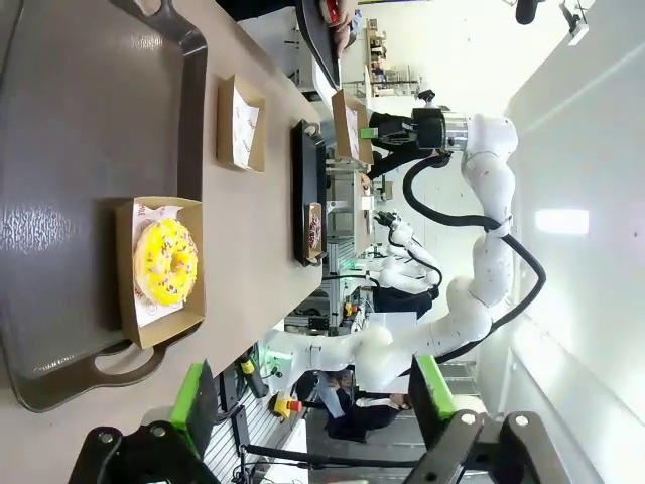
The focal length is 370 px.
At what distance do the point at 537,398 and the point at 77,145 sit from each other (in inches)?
153.73

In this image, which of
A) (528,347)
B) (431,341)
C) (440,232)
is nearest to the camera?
(431,341)

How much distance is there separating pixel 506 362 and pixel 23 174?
4778 millimetres

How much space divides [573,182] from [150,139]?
10.360 ft

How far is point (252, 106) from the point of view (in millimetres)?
622

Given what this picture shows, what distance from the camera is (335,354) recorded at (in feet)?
3.577

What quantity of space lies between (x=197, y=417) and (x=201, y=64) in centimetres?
44.4

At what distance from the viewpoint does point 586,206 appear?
2.330m

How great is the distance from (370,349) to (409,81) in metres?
4.116

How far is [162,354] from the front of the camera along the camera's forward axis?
352 millimetres

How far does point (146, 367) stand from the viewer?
0.318 meters

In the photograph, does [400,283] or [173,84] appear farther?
[400,283]

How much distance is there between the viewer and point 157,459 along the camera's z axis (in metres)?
0.080

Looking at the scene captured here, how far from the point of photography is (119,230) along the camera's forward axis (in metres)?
0.311

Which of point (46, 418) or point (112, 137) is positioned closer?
point (46, 418)

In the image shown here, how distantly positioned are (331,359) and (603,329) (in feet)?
7.333

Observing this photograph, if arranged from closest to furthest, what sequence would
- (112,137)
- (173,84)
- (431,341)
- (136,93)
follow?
1. (112,137)
2. (136,93)
3. (173,84)
4. (431,341)

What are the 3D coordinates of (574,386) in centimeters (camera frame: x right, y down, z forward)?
(206.2, 113.9, 230.6)

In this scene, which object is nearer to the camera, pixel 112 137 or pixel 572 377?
pixel 112 137

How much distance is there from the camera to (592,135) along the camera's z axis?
6.991ft

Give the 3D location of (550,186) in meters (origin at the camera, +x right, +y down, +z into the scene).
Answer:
(2.161, -0.572, 2.941)

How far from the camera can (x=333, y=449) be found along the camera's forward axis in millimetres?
3797

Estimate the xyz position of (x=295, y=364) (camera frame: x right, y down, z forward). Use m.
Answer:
(-0.080, 0.367, 1.097)
